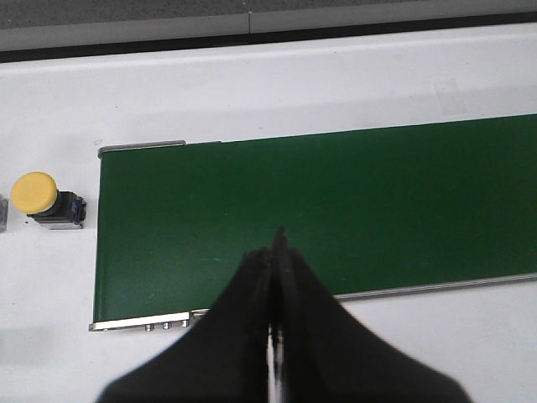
> Could you tell me the width of the yellow button? Answer in cm.
About 3.7 cm.
> Checking: how far is the yellow button from my camera right now? Answer in cm.
About 35.3 cm.
